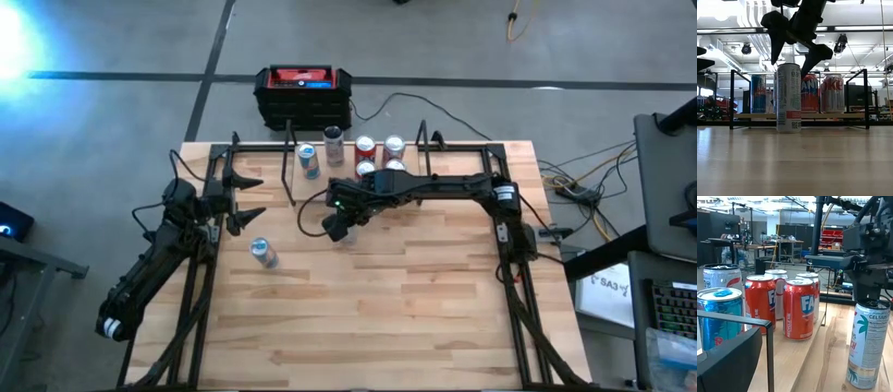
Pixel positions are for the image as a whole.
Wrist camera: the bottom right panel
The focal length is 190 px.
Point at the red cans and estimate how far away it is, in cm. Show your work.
Pixel: (799, 308)
Endpoints: (783, 309), (814, 309)
Size in the image = 814 - 783 = 31 px
Actual size ≈ 6.1 cm
Distance = focal length × actual size / size in the image = 190 × 6.1 / 31 = 37.4 cm
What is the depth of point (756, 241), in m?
4.737
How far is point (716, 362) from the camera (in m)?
0.065
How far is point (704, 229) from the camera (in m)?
4.504
